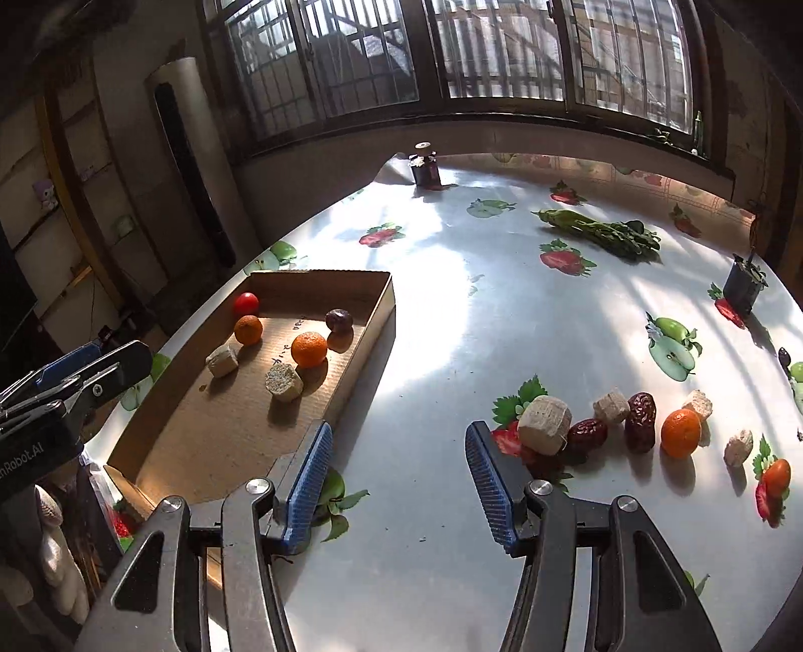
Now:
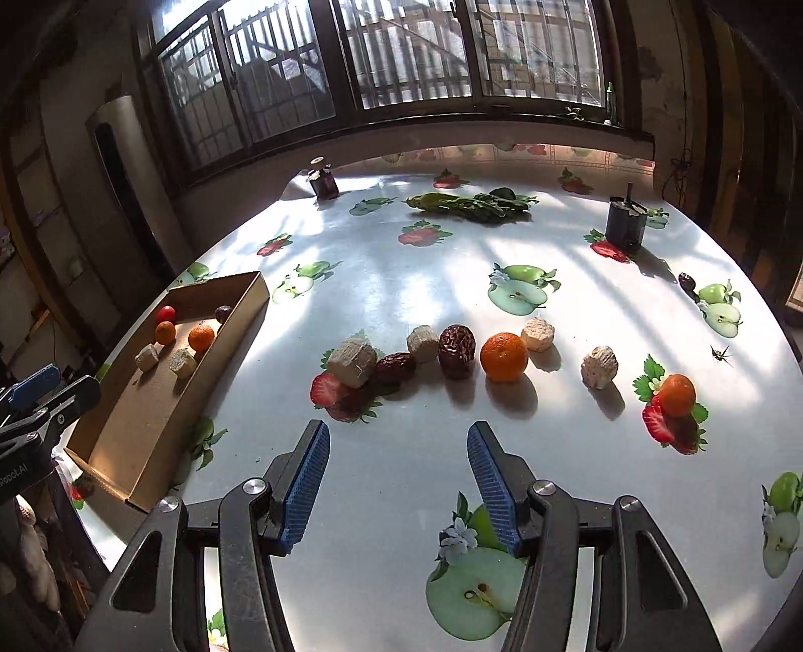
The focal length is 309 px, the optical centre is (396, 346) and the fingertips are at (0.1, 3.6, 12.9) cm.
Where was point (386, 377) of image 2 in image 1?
[581, 447]
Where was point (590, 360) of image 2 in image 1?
[737, 443]
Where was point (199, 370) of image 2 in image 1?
[330, 403]
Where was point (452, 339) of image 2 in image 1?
[641, 409]
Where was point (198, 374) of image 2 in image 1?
[330, 409]
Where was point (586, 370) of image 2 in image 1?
[730, 450]
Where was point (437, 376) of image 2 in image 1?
[620, 447]
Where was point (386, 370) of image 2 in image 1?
[585, 441]
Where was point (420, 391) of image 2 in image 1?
[606, 463]
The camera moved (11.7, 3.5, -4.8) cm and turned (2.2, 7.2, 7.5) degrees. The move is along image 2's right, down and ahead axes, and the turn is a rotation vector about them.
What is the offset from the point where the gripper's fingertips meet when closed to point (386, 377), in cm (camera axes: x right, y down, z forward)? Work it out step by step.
Match in image 1: (581, 447)
Lens distortion: too large to triangulate
Depth ≈ 23.0 cm
Right of the camera = (x - centre x) * depth / focal length = (386 - 396) * 23.0 / 309 = -0.7 cm
Down from the camera = (y - centre y) * depth / focal length = (377 - 346) * 23.0 / 309 = 2.3 cm
Offset = (right, down, depth) - fingertips = (-0.7, 2.3, 23.0) - (0.1, 3.6, 12.9) = (-0.8, -1.3, 10.1) cm
Between the fingers? no
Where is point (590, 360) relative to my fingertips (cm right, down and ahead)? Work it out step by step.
Match in image 1: (737, 443)
Lens distortion: too large to triangulate
Depth ≈ 19.1 cm
Right of the camera ≈ 14.1 cm
Down from the camera ≈ 1.0 cm
Offset = (right, down, depth) - fingertips = (14.1, 1.0, 19.1) - (0.1, 3.6, 12.9) = (14.0, -2.6, 6.2) cm
Between the fingers? no
